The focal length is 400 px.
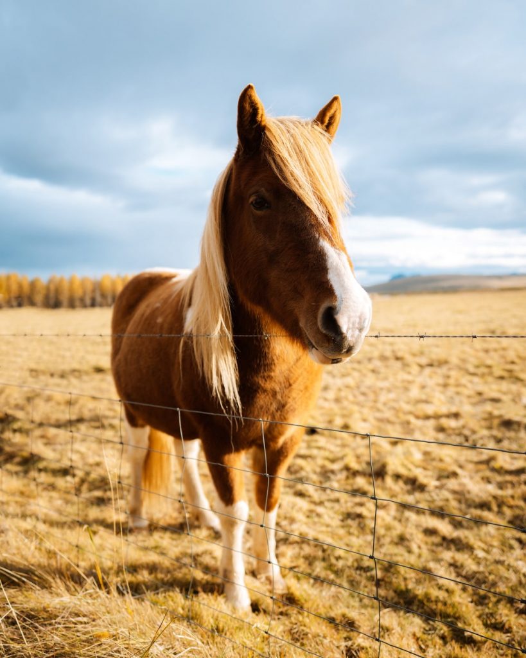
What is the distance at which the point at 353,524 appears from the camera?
12.0 feet

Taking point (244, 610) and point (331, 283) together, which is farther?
point (244, 610)

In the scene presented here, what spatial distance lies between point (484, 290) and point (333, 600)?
78.3m

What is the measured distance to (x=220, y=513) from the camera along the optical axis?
255 cm

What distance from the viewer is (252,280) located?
207 cm

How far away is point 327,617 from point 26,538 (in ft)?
7.16

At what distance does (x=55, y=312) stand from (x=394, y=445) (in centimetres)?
5388

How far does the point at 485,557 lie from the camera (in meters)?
3.19

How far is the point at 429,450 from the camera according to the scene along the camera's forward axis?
17.2 feet

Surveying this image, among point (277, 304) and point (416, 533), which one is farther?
point (416, 533)

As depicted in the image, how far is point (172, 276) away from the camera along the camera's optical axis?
167 inches

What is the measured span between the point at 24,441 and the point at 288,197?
575cm

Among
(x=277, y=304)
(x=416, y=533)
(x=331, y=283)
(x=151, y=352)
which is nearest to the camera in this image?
(x=331, y=283)

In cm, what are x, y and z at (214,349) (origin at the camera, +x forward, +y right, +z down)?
(223, -27, 12)

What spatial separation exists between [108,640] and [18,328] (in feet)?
96.7

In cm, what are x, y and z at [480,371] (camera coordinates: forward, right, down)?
(930, 500, 97)

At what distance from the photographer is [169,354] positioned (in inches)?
109

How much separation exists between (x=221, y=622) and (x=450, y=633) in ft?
4.59

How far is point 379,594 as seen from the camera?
283cm

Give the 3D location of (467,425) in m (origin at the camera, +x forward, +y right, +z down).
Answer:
(6.20, 3.15, 1.47)

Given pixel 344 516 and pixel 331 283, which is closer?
pixel 331 283

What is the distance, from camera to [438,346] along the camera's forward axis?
492 inches

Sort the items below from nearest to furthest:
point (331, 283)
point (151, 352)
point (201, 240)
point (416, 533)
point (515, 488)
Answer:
1. point (331, 283)
2. point (201, 240)
3. point (151, 352)
4. point (416, 533)
5. point (515, 488)
